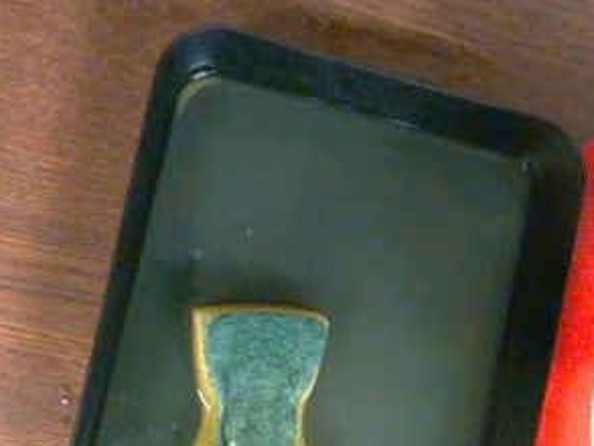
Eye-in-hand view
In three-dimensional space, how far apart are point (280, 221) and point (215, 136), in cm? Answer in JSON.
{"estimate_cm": 4.8}
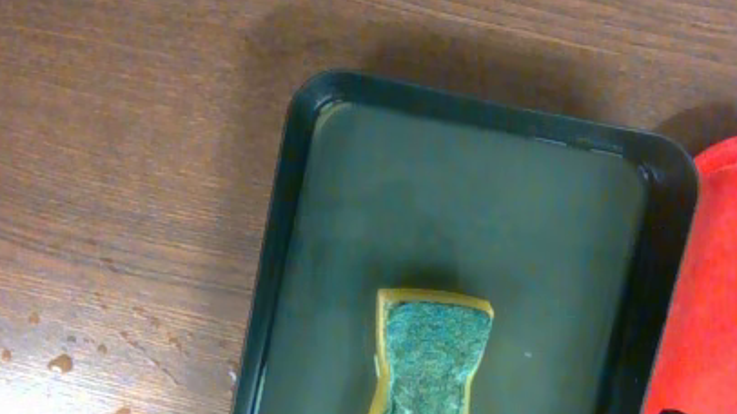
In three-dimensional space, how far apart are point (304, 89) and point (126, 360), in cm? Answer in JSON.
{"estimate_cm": 17.6}
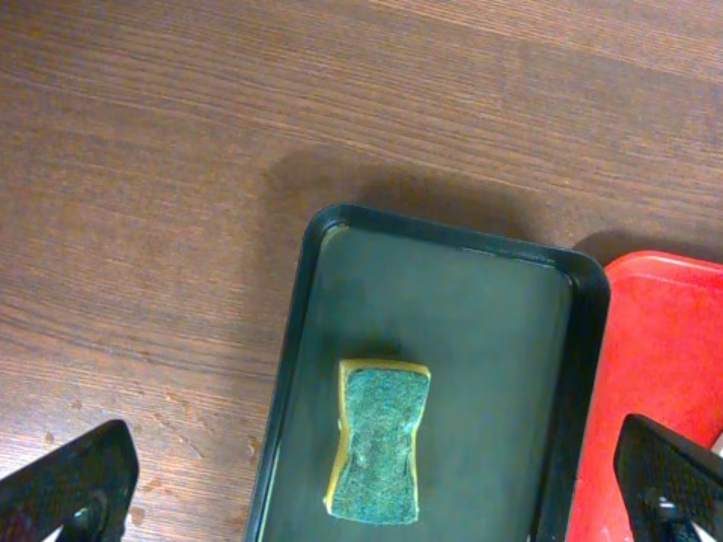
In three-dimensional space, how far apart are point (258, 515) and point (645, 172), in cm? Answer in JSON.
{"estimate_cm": 34.9}
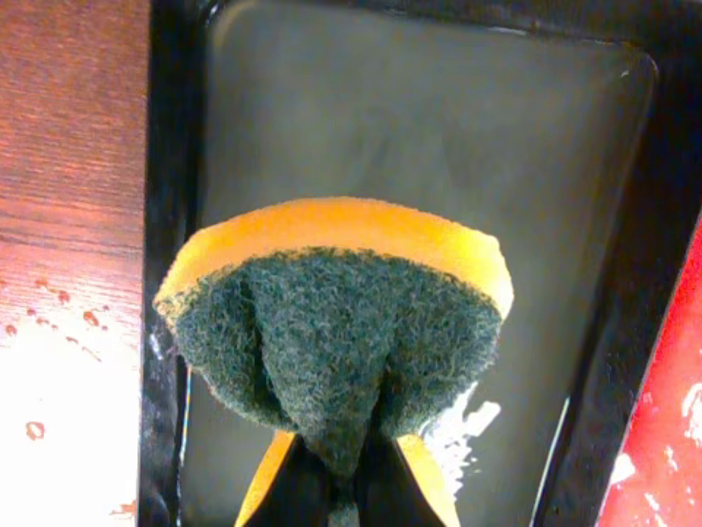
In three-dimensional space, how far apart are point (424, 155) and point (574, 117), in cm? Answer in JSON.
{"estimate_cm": 6.0}
